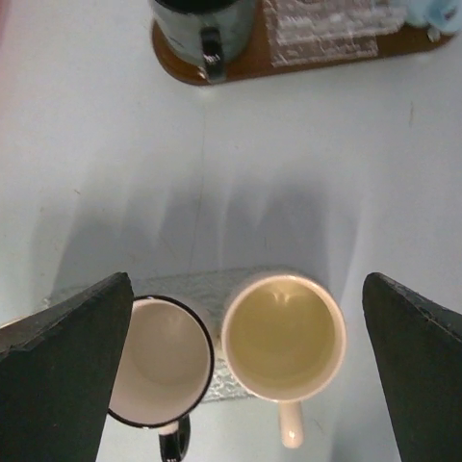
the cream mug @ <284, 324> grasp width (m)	0.087
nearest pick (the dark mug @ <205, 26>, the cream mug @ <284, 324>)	dark mug
